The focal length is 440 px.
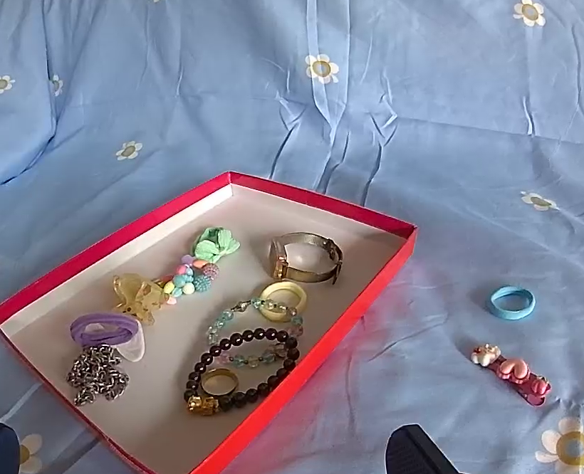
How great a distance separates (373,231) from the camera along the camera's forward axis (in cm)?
39.2

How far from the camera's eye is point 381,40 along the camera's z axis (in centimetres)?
56.4

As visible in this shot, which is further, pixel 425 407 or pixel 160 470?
pixel 425 407

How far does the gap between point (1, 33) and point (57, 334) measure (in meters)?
0.780

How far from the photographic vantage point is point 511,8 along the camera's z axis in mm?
502

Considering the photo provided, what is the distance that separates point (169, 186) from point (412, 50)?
1.256 ft

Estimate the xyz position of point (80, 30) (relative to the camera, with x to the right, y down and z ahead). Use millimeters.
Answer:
(-388, -426, 723)

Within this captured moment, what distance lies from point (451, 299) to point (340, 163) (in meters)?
0.279

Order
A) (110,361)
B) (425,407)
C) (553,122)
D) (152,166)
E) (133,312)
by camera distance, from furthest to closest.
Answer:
(152,166) > (553,122) > (133,312) > (110,361) > (425,407)

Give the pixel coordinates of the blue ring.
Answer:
(511, 301)

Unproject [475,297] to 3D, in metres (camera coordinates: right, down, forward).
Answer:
(0.145, 0.042, 0.321)

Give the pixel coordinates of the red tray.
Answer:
[283, 380]

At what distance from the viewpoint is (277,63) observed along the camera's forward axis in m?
0.591

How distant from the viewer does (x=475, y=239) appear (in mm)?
373

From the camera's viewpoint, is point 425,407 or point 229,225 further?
point 229,225

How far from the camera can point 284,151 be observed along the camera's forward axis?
57.6 centimetres

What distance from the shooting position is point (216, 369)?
0.853 feet

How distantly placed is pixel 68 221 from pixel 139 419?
1.146 ft

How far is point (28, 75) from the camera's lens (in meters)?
0.726
